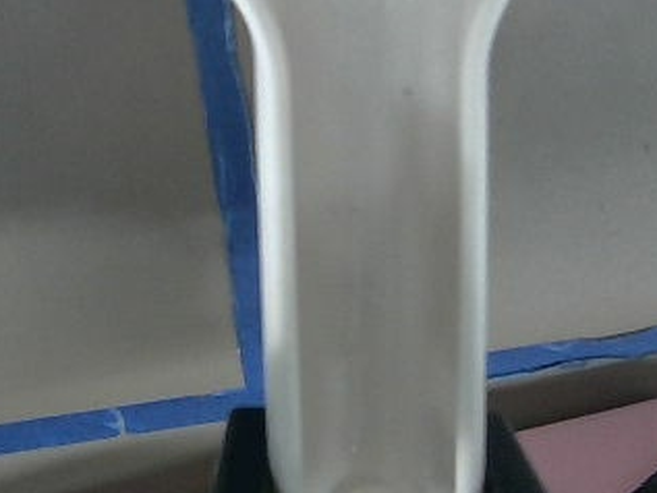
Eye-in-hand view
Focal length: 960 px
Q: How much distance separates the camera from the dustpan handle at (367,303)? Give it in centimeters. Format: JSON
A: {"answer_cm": 13.4}
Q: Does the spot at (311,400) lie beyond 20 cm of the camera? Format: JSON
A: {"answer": false}
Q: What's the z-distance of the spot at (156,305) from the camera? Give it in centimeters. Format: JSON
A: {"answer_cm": 22.6}
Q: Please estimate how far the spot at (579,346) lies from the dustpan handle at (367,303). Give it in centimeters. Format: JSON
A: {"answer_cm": 12.6}
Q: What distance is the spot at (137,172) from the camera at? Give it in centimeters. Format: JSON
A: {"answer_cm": 21.4}
